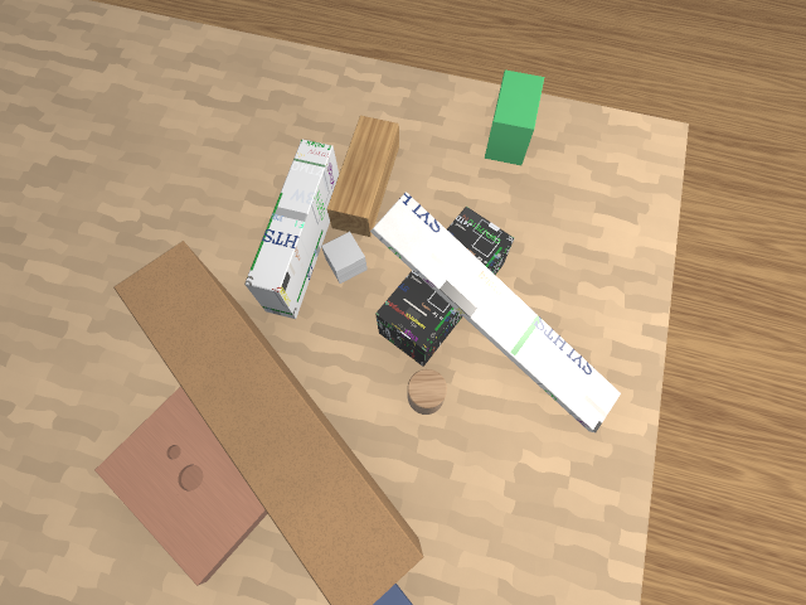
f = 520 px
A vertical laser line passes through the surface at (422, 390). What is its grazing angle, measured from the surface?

90 deg

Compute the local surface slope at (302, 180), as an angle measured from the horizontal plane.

0 deg

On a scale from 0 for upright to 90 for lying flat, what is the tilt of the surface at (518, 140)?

0 deg

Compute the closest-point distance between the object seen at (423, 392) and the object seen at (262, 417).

60 mm

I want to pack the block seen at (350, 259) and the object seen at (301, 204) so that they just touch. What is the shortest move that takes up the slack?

8 mm

